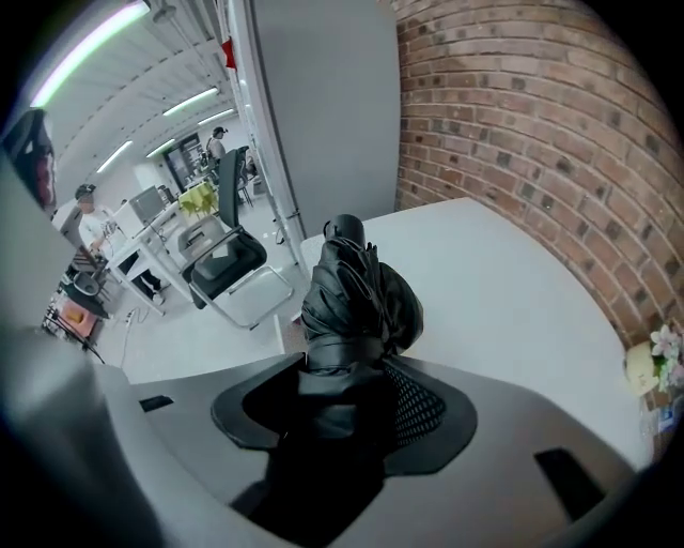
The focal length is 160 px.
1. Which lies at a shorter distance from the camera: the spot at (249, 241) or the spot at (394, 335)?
the spot at (394, 335)
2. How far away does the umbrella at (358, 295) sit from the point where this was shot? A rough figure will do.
about 100 mm
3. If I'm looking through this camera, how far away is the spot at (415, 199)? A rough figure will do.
about 715 mm
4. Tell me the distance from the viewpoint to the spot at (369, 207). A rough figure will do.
about 727 mm
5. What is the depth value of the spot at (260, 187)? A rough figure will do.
about 3201 mm
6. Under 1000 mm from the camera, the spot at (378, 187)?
yes
